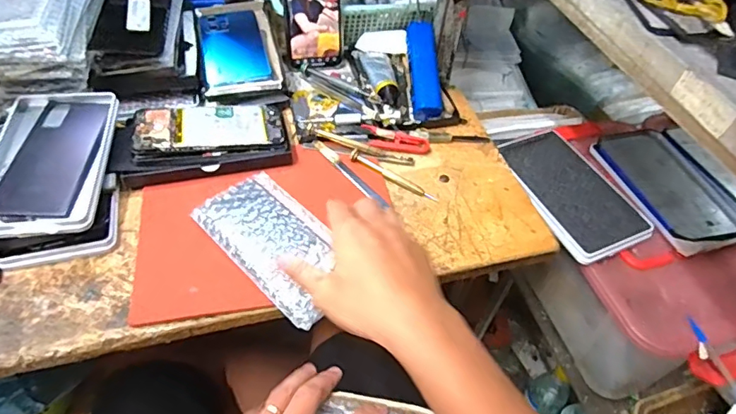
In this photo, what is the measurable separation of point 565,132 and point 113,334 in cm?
58.7

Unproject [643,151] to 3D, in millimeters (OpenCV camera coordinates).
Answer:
(350, -72, 643)

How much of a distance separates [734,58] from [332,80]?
43.6cm

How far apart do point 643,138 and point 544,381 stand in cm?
49.6

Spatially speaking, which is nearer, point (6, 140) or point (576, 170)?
point (6, 140)

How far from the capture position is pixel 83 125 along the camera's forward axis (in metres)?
0.533

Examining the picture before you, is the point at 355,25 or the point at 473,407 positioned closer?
the point at 473,407

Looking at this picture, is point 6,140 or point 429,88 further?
point 429,88

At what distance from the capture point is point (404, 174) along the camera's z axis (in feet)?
1.871

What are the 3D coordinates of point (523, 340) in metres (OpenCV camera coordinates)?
(0.326, 0.277, 1.080)

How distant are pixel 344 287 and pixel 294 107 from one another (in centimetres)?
33.4

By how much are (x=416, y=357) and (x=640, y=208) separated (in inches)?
15.01

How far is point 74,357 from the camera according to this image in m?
0.424

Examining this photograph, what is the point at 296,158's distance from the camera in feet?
1.855

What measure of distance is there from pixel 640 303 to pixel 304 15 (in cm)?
51.3

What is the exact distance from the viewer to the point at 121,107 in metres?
0.572

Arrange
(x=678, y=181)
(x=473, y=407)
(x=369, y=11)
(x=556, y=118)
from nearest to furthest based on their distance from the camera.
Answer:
1. (x=473, y=407)
2. (x=678, y=181)
3. (x=369, y=11)
4. (x=556, y=118)

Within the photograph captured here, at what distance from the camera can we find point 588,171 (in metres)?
0.621

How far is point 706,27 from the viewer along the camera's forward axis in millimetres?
356

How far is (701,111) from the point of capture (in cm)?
34.2

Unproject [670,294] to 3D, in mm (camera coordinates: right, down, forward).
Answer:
(313, 90, 531)

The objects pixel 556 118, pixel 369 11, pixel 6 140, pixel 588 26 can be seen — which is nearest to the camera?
pixel 588 26

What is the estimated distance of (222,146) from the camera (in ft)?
1.815
